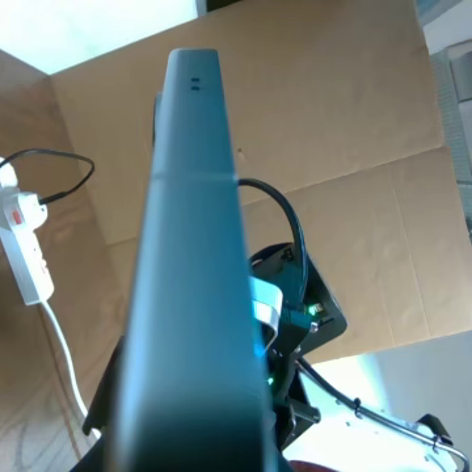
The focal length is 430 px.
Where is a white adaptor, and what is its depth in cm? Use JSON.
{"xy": [19, 214], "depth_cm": 56.0}
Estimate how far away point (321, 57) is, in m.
0.872
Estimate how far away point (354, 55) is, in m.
0.863
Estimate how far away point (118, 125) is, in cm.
96.9
